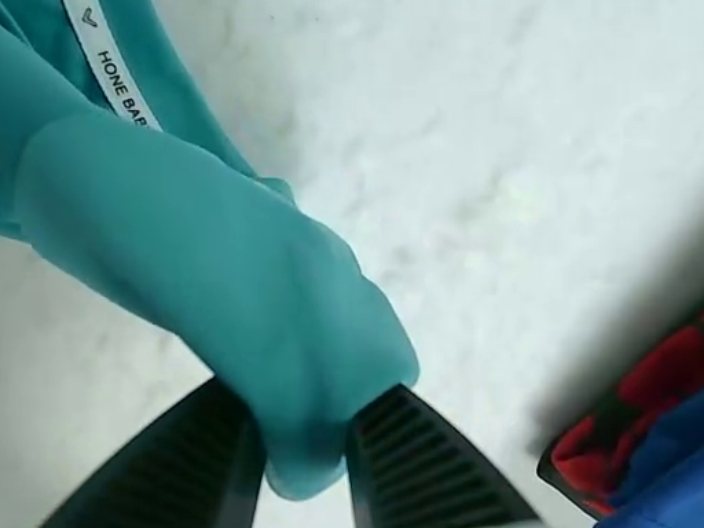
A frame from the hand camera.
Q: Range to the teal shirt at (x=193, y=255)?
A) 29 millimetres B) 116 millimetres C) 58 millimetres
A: B
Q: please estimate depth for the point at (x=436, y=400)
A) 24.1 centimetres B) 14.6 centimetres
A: A
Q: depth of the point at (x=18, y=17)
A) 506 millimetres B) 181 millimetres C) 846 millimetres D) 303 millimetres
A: B
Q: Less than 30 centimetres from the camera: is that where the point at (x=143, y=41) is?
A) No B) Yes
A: B
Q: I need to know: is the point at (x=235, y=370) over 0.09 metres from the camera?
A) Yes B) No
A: A
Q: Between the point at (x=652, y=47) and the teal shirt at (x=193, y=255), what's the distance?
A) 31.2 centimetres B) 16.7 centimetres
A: B
